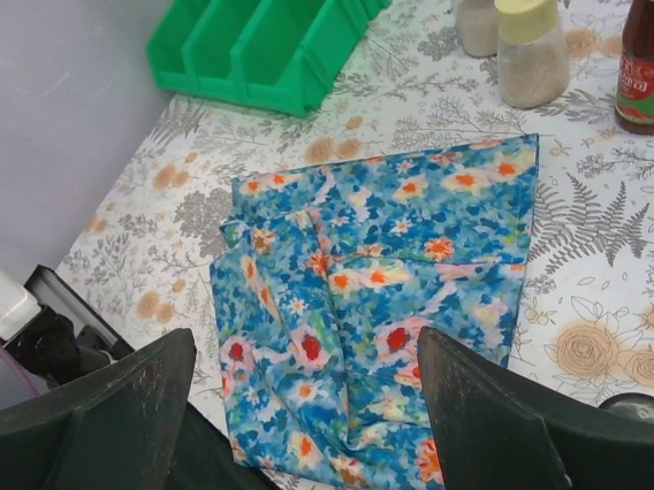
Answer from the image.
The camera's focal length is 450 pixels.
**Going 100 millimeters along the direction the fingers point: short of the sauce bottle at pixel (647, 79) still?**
Yes.

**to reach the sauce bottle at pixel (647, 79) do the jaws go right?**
Yes.

